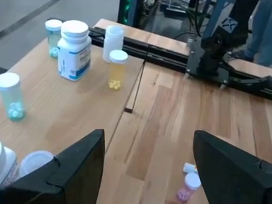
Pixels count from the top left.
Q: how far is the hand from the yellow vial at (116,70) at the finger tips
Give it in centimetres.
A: 26.2
